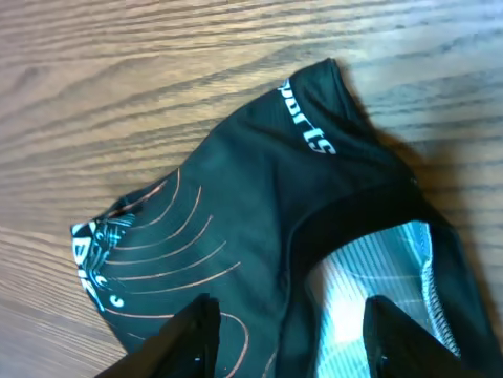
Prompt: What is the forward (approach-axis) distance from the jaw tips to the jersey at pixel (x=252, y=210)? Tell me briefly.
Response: Looks like 8.2 centimeters.

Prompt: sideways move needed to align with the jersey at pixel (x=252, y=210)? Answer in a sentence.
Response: It's 2.0 centimeters left.

